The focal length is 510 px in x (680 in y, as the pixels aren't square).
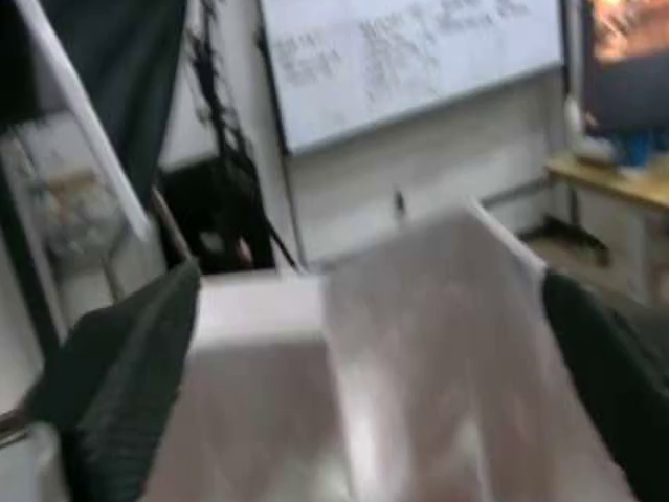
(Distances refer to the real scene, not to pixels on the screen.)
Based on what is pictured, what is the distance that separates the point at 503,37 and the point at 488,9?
0.132 m

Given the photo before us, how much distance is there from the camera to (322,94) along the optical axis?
2.376m

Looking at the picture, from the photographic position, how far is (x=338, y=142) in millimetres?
2453

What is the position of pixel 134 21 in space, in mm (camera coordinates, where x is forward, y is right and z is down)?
(1081, -425, -366)

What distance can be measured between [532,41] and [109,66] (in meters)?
2.170

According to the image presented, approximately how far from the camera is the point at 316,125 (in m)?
2.398

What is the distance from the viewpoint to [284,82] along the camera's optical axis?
232.9 cm

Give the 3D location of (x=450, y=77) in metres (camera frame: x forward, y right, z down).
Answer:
(2.506, 0.569, -0.637)

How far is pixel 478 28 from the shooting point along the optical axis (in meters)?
2.488

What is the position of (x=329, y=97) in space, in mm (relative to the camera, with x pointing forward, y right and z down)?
(2385, -24, -534)

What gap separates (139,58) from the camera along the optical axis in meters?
1.102

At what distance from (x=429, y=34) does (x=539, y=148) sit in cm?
93.2

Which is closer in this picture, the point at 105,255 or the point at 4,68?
the point at 4,68

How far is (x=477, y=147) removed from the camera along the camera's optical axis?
2818 millimetres

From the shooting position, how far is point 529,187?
294.3 centimetres

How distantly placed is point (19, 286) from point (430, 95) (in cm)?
191.2

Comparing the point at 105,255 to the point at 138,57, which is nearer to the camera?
the point at 138,57

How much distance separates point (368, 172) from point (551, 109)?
1.094 m

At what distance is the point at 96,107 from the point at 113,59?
8.4 cm

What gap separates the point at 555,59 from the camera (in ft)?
8.658
